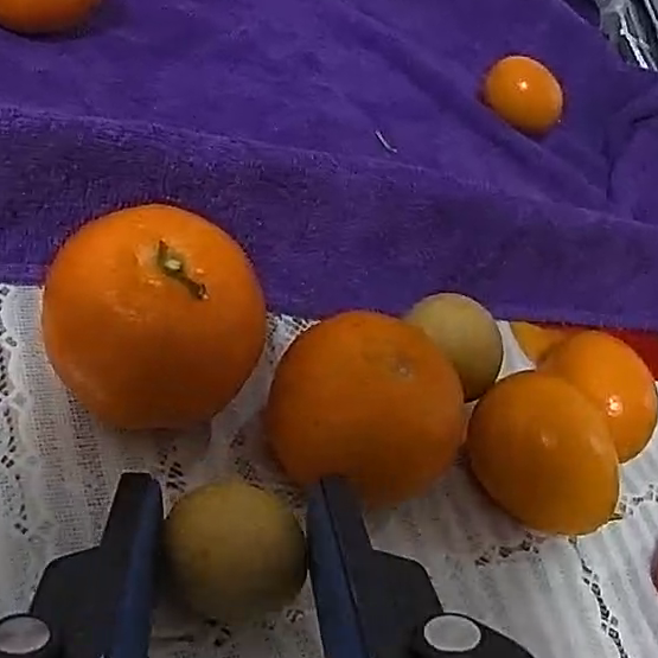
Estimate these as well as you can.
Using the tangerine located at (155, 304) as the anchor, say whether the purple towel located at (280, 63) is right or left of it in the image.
right

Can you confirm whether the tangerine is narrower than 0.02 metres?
No.

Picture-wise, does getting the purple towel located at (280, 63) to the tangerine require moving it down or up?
down

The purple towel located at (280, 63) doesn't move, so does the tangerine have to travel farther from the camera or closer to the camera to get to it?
farther

